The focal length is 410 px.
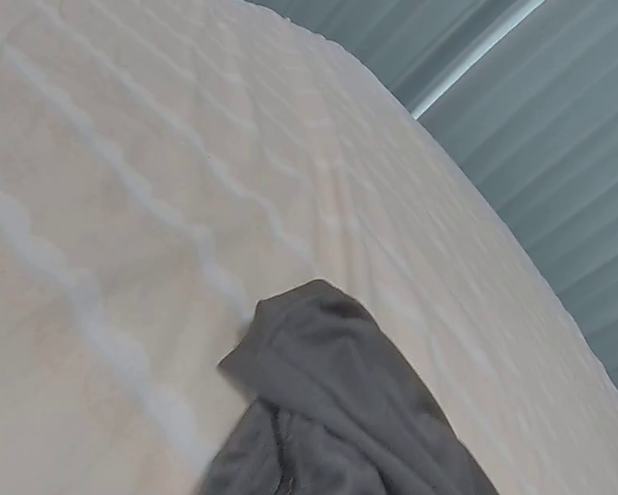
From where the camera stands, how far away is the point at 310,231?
0.999 ft

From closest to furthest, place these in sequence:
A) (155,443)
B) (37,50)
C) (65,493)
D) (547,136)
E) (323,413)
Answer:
1. (65,493)
2. (155,443)
3. (323,413)
4. (37,50)
5. (547,136)

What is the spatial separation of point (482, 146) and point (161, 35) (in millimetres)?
1324

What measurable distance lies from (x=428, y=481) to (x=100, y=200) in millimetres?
220

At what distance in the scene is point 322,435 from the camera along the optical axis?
0.16 m

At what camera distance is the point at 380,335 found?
0.757ft

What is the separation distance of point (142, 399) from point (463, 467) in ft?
0.62

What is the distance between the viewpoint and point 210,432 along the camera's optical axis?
0.14 m

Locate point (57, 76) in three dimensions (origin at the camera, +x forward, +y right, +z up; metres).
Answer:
(0.250, -0.160, 0.125)

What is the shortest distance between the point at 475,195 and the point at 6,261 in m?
1.11

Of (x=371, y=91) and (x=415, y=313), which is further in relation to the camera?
(x=371, y=91)

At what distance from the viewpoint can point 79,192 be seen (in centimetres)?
19.0

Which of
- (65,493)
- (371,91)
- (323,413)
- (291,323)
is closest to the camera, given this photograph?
(65,493)

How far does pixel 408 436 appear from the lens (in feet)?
0.64

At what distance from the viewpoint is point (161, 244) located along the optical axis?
0.658 feet

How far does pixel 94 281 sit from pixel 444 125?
1.55 m

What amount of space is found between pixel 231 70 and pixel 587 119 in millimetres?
1373

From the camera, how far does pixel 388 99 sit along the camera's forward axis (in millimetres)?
1107

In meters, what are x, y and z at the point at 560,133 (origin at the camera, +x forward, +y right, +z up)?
(1.366, 0.863, 0.440)

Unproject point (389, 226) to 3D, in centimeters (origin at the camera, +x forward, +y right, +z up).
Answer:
(43.2, 8.2, 2.3)

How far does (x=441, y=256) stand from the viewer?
0.50 m

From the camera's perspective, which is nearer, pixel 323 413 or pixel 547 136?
pixel 323 413

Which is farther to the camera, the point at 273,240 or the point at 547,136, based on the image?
the point at 547,136
